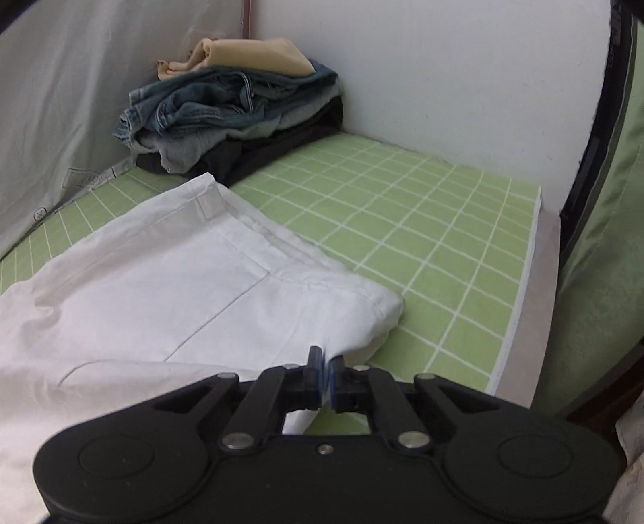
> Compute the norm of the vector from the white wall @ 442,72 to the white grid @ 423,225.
Roughly 0.255m in a straight line.
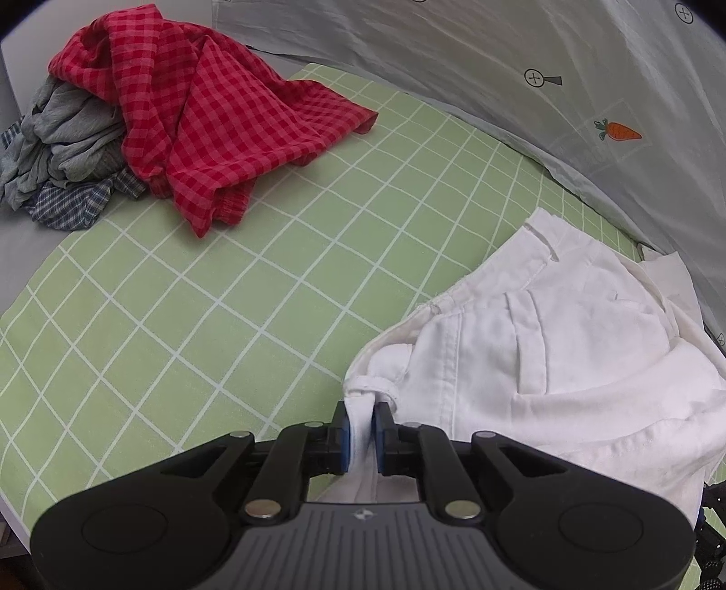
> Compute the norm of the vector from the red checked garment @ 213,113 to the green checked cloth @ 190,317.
Roughly 0.169m in a straight line.
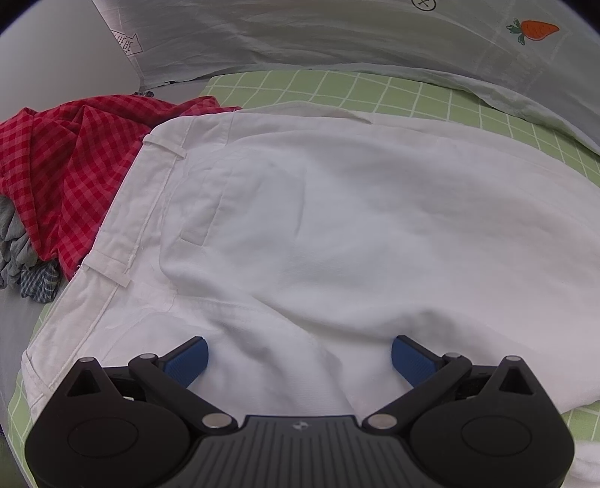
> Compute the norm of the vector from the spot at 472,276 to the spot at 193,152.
Roughly 0.234m in a straight line.
